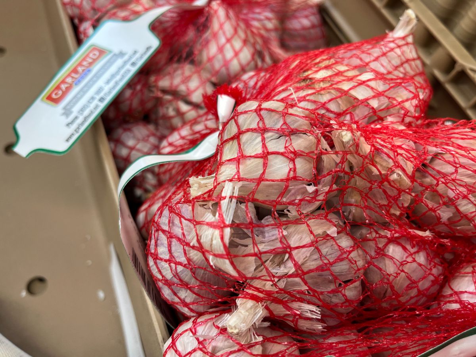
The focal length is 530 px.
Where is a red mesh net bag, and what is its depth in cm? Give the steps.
Pixel: (352, 80)
Edges: (233, 83), (425, 76)
Size in the image = sqrt((425 - 233)^2 + (83 - 76)^2) = 192 px
True size: about 8.5 cm
Depth = focal length * true size / size in the image = 530 * 8.5 / 192 = 23.5 cm
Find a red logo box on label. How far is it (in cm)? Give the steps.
Pixel: (73, 75)
Edges: (47, 102), (100, 48)
Size in the image = sqrt((100 - 47)^2 + (102 - 48)^2) = 76 px
True size: about 3.8 cm
Depth = focal length * true size / size in the image = 530 * 3.8 / 76 = 26.5 cm
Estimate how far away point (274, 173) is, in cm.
18.5
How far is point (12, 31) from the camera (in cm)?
33.4
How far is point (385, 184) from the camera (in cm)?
19.9
